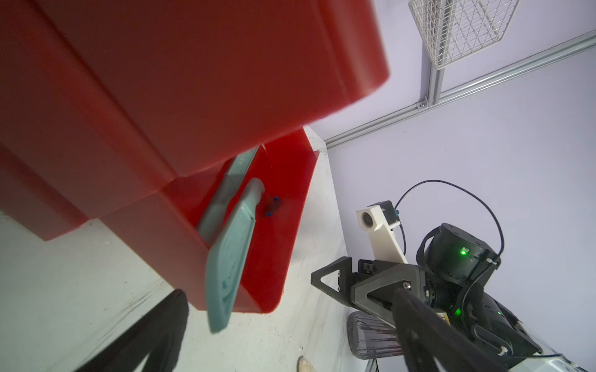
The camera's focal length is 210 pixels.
Q: How far is point <354, 181> from where the picture was taken?
A: 832 mm
Q: how far away is point <395, 244> from point <496, 273>
A: 554 mm
Q: Given point <496, 273> and point <395, 244>, return the one farther from the camera.
A: point <496, 273>
Q: Depth-wise, point <400, 291> or point <416, 108>: which comes first?
A: point <400, 291>
Q: Range to point <514, 50>?
A: 584 mm
Q: how far away is point <388, 173> from point <400, 291>
A: 751 mm
